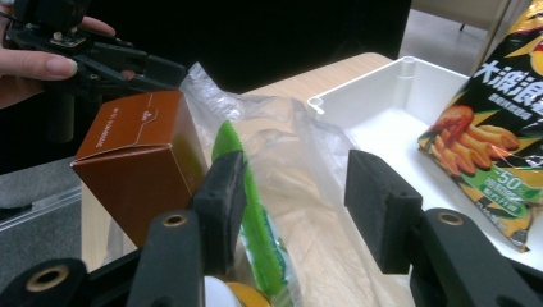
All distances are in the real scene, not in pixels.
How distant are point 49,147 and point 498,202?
1620 millimetres

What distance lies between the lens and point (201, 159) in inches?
7.84

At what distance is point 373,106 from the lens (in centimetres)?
41.4

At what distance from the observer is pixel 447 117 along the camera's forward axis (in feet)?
1.013

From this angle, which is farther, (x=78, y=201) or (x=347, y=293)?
(x=78, y=201)

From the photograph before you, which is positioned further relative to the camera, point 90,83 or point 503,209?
point 503,209

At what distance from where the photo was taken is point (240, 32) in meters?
1.223

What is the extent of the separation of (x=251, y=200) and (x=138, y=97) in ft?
0.303

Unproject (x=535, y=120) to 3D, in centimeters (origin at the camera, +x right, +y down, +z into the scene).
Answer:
(22.8, -2.8, 23.8)

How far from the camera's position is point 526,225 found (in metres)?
0.253

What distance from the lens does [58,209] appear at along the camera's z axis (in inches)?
47.30

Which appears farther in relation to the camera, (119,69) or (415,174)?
(415,174)

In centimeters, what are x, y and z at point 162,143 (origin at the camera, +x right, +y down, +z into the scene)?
(-5.2, -0.5, 13.3)

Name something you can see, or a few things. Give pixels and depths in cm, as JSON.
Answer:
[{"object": "chip bag", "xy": [493, 140], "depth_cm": 25.9}, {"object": "bottle cap", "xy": [224, 294], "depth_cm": 11.2}, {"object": "green packet", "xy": [256, 224], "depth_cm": 14.1}]

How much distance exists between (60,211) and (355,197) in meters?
1.459

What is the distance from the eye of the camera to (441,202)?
12.22 inches

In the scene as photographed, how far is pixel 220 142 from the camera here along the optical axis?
0.197 metres

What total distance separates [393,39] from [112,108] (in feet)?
4.364
